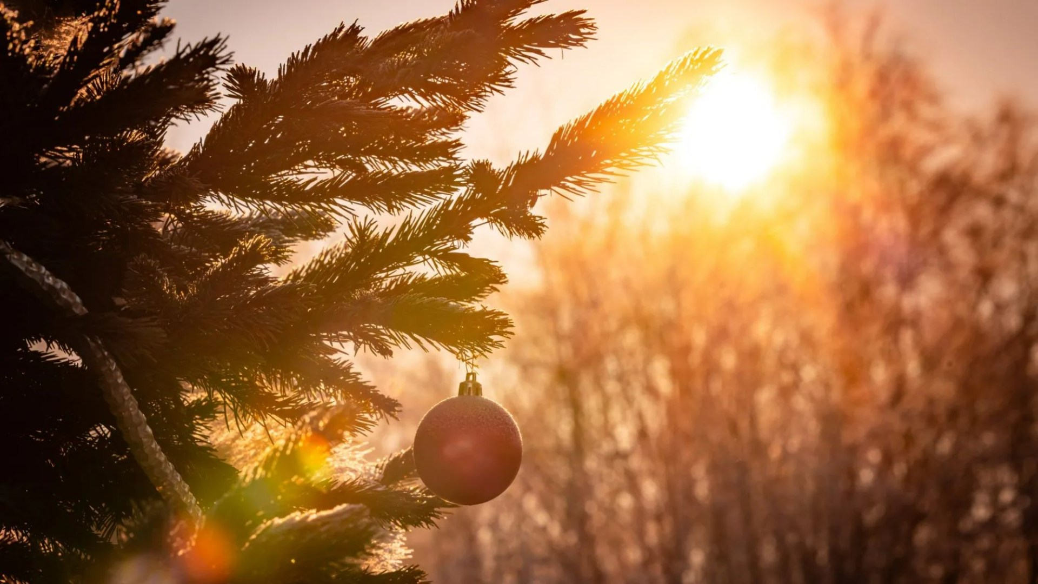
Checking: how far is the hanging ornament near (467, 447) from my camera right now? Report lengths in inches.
roughly 19.2 in
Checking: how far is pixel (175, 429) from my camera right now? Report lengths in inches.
roughly 20.0 in
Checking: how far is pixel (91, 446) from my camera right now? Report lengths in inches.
roughly 19.3 in
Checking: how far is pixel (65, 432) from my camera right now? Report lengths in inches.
roughly 18.9 in
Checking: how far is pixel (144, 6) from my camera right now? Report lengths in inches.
roughly 15.4 in
